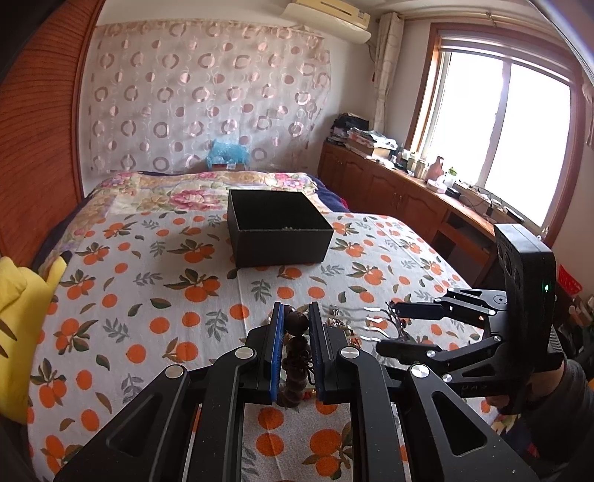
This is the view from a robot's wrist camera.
At what distance from the camera does the surface at (330,171) appear? 2176 mm
From where this photo was taken, how far away is the surface at (431,234)? 1283 mm
How much is the distance from the surface at (330,171) to the surface at (144,201)? 1747 mm
What is the distance between the camera and the surface at (344,322)? 248 mm
Estimate, in the real 3D scene, the distance from the surface at (431,234) to the surface at (471,229). 286 mm
What's the depth to the surface at (144,201)? 946 mm
